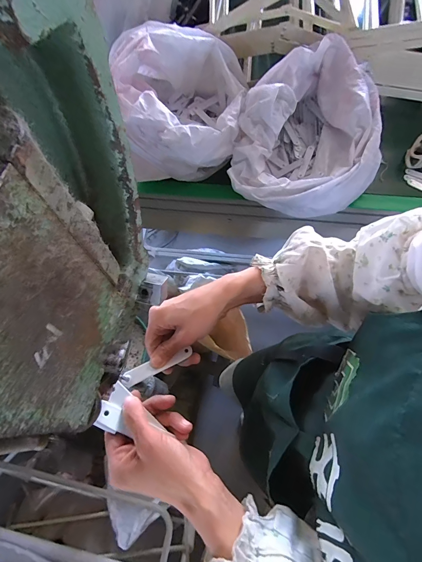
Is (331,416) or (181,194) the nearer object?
(331,416)

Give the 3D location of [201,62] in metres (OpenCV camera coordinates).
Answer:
(-0.022, -0.517, 0.702)

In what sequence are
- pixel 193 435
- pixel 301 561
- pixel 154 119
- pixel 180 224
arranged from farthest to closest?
pixel 193 435, pixel 180 224, pixel 154 119, pixel 301 561

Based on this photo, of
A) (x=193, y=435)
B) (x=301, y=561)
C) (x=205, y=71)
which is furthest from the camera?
(x=193, y=435)

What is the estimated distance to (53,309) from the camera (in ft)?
0.403

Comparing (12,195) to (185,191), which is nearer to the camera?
(12,195)

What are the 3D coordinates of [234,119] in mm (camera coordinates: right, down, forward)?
(52, -356, 655)

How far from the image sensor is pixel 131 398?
304mm

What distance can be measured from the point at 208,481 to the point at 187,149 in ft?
1.825

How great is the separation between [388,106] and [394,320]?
85.7 centimetres

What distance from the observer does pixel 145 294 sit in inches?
9.65

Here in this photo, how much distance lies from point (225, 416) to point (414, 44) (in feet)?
4.081

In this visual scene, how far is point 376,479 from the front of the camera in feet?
0.623

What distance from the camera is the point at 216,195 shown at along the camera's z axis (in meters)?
0.723

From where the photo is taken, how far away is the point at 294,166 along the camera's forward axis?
716 millimetres

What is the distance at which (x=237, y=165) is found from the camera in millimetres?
637

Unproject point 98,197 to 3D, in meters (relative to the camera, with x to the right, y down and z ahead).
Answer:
(-0.074, -0.055, 0.197)

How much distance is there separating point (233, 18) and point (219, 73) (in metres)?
0.151

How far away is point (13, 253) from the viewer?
9.8 cm

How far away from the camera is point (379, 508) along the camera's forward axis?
18.4 centimetres

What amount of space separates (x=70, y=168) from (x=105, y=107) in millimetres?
46

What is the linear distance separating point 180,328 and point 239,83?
67.5 centimetres

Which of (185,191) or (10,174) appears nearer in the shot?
(10,174)
